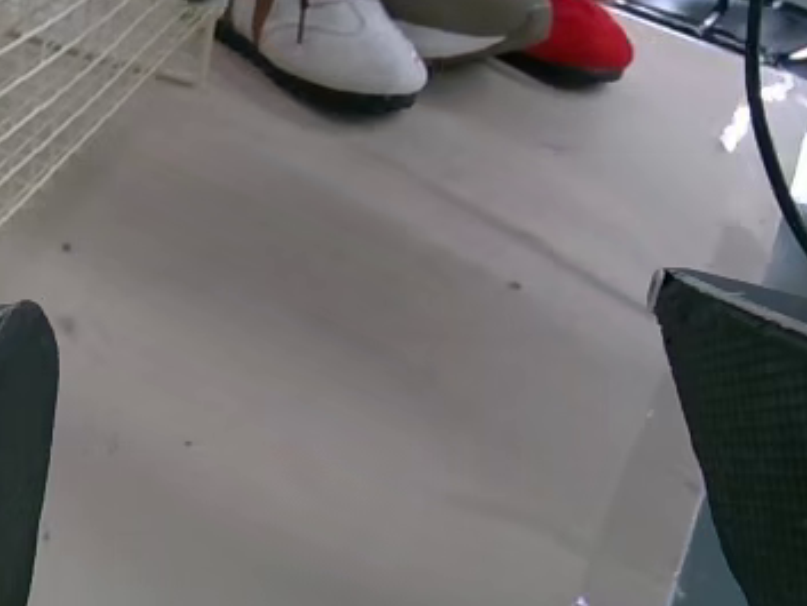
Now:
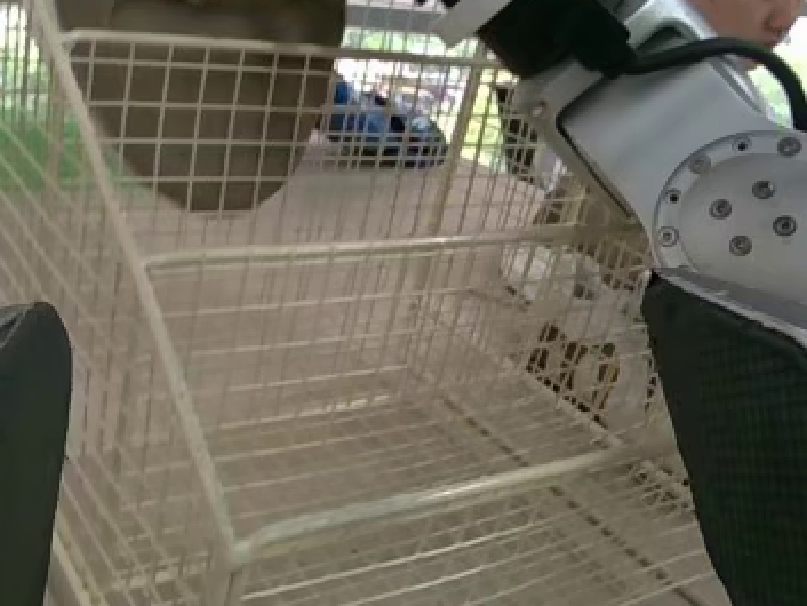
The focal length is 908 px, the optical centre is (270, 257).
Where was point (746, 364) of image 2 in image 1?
on the gripper
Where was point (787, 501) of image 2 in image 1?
on the gripper
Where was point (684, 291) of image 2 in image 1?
on the gripper
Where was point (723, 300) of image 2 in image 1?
on the gripper
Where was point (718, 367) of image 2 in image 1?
on the gripper
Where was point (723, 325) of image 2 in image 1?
on the gripper
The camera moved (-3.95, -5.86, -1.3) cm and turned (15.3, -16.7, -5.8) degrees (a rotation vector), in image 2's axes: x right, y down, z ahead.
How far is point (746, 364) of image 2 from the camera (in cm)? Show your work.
Same point in image 1: it moves with the camera, so can't triangulate
Depth by eye ≈ 7.9 cm
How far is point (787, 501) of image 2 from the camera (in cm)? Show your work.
Same point in image 1: it moves with the camera, so can't triangulate
Depth by eye ≈ 7.3 cm
